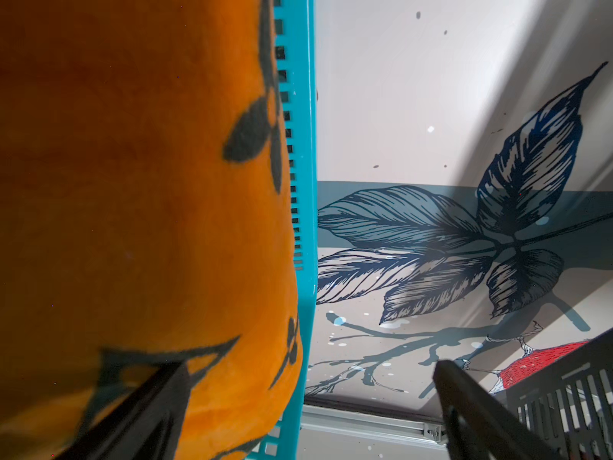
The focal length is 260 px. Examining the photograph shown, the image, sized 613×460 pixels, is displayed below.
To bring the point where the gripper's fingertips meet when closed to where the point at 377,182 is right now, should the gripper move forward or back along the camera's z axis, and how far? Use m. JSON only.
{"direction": "forward", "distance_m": 0.106}

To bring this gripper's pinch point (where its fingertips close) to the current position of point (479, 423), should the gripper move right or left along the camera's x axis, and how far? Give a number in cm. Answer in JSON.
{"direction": "right", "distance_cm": 4.5}

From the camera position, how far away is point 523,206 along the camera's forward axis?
203 mm

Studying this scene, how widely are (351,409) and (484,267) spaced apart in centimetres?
53.7

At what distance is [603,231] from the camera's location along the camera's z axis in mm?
211

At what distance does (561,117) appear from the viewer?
0.153 metres

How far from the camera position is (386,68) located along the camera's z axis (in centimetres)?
14.6

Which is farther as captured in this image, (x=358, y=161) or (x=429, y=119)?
(x=358, y=161)

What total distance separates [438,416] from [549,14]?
0.753 m

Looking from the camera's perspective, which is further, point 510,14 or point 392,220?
point 392,220

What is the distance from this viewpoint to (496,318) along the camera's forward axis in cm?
32.3

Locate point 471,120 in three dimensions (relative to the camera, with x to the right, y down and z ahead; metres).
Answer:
(0.107, -0.066, 0.161)

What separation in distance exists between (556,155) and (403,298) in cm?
20.1

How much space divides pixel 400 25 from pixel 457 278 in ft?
0.786

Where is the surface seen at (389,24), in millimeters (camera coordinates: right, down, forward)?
(43, -100, 131)

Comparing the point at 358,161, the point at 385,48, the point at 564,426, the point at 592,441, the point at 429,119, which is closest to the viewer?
the point at 385,48

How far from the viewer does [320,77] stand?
6.01 inches

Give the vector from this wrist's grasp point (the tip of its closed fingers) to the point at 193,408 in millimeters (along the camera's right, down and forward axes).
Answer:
(-48, 17, 8)

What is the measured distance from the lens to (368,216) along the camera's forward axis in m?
0.229

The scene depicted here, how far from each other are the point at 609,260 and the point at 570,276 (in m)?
0.033

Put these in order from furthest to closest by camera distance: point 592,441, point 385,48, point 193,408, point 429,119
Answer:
point 592,441 > point 429,119 > point 385,48 > point 193,408

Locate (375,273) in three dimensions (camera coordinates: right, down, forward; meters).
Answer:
(0.078, 0.046, 0.288)

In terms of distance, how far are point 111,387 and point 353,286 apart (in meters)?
0.259

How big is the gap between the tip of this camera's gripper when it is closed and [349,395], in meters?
0.627

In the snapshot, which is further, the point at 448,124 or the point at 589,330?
the point at 589,330

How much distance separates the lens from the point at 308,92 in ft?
0.460

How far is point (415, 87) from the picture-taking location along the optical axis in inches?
5.95
